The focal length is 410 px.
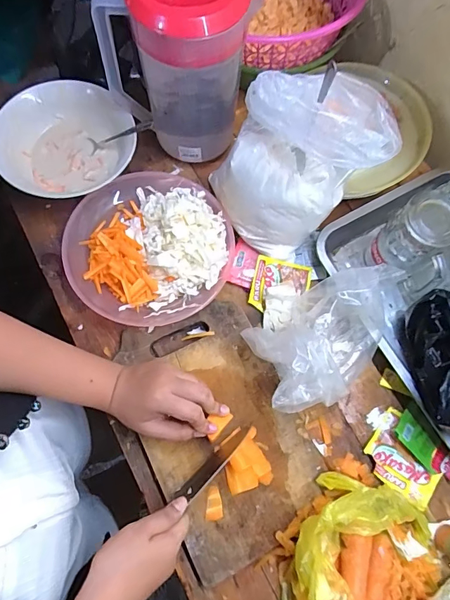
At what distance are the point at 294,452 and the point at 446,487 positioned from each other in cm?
18.6

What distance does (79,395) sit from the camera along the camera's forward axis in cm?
42.3

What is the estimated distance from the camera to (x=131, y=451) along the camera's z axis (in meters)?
0.485

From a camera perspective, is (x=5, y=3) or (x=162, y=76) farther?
(x=5, y=3)

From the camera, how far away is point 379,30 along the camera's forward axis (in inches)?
25.71

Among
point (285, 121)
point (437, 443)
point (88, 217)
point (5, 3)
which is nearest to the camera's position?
point (285, 121)

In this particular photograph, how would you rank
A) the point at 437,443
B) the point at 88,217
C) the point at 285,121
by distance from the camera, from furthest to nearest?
the point at 88,217 > the point at 437,443 > the point at 285,121

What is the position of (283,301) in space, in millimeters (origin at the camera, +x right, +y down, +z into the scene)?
(74, 2, 524)

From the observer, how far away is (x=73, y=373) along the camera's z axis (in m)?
0.410

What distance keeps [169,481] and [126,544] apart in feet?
0.318

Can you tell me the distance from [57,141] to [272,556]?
61.3 cm

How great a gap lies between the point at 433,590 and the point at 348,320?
0.989ft

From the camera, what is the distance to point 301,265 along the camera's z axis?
553 mm

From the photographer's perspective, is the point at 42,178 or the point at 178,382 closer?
the point at 178,382

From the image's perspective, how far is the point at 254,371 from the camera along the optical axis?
1.667ft

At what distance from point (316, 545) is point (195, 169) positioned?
19.69 inches

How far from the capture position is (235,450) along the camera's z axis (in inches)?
17.95

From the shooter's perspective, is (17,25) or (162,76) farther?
(17,25)

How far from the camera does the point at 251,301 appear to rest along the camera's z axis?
54.2 cm

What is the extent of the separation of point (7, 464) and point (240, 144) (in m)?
0.395

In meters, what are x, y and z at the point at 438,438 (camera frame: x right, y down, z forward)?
(0.255, 0.165, 0.488)

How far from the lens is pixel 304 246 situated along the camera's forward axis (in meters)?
0.567

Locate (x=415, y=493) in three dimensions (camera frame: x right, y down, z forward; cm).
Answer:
(22.1, 22.5, 47.4)
